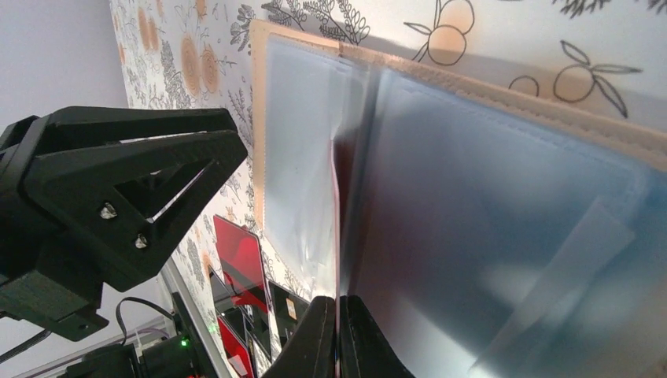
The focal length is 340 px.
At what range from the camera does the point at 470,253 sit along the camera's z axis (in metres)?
0.080

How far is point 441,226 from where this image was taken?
0.280 feet

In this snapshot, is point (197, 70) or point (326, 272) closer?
point (326, 272)

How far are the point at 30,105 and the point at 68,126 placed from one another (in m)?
0.479

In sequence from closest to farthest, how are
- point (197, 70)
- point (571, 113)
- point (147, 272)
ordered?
point (571, 113), point (147, 272), point (197, 70)

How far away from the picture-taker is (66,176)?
4.87 inches

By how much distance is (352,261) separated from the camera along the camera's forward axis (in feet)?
0.389

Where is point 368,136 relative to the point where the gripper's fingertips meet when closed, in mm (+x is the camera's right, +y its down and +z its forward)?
(8, -50, 6)

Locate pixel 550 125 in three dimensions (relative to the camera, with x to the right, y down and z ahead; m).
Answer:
(0.040, -0.012, 0.063)

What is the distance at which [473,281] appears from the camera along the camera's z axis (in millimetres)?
81

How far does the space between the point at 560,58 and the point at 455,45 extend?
0.024 metres

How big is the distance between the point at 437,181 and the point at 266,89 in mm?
95

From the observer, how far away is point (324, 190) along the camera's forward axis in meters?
0.125

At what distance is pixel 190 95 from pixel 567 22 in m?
0.253

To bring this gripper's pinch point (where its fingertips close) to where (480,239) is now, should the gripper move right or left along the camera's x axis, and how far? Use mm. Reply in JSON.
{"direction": "right", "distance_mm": 31}

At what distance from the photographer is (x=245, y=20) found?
0.162m

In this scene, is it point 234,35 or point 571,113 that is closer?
point 571,113

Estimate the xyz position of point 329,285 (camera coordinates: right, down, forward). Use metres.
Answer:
(-0.002, 0.038, 0.139)

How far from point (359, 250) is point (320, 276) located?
37 mm

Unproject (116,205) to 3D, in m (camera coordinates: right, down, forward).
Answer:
(-0.094, 0.006, 0.144)

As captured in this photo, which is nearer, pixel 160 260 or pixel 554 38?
pixel 554 38

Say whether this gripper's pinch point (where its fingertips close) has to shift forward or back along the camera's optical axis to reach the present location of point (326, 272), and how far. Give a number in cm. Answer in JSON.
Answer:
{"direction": "forward", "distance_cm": 4.3}

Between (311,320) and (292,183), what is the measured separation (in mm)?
78

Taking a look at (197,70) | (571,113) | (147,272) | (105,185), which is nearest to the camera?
(571,113)

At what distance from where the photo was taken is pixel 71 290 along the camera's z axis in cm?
13.0

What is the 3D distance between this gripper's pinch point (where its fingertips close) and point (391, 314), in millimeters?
23

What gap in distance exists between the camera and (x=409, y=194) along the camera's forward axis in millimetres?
92
